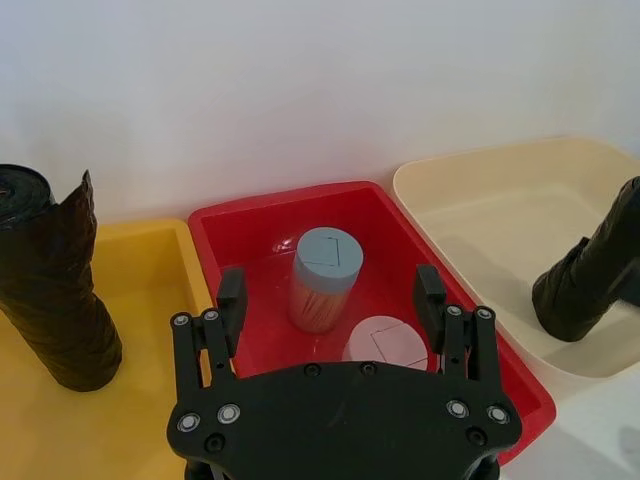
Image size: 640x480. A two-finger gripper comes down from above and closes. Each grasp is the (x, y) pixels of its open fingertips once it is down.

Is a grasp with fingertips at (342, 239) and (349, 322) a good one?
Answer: Yes

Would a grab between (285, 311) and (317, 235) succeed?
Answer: Yes

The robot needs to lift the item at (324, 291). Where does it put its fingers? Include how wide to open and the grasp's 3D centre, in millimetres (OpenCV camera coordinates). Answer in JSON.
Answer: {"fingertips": [[280, 264], [367, 287]], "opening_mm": 71, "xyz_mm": [2, 25, 313]}

